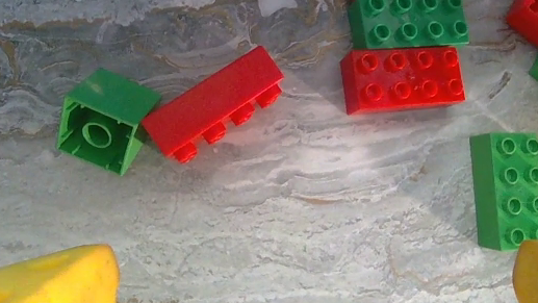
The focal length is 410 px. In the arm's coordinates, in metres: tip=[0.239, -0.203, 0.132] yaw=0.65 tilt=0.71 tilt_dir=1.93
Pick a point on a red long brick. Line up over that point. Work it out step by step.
Red long brick: at (214, 105)
Spot straight below the gripper: (256, 234)
Offset right in the image ≈ -0.024 m
Offset up in the image ≈ 0.057 m
Image right, in the arm's axes = (cos(yaw), sin(yaw)) = (cos(0.65), sin(0.65)) = (0.796, 0.605)
Image up, in the arm's axes = (-sin(yaw), cos(yaw)) = (-0.605, 0.796)
Move = offset right · image right + offset up · image up = -0.024 · (0.796, 0.605) + 0.057 · (-0.605, 0.796) = (-0.054, 0.031) m
New position = tip + move = (0.239, -0.203) + (-0.054, 0.031) = (0.185, -0.172) m
Distance to move = √((-0.054)² + 0.031²) = 0.062 m
Lined up before moving (within 0.02 m)? 0.062 ≥ 0.02, so no
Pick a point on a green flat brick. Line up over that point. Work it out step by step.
Green flat brick: at (510, 188)
Spot straight below the gripper: (256, 234)
Offset right in the image ≈ 0.136 m
Offset up in the image ≈ 0.024 m
Image right, in the arm's axes = (cos(yaw), sin(yaw)) = (cos(0.65), sin(0.65)) = (0.796, 0.605)
Image up, in the arm's axes = (-sin(yaw), cos(yaw)) = (-0.605, 0.796)
Move = offset right · image right + offset up · image up = 0.136 · (0.796, 0.605) + 0.024 · (-0.605, 0.796) = (0.094, 0.101) m
New position = tip + move = (0.239, -0.203) + (0.094, 0.101) = (0.333, -0.102) m
Distance to move = √(0.094² + 0.101²) = 0.138 m
Lined up before moving (within 0.02 m)? 0.138 ≥ 0.02, so no
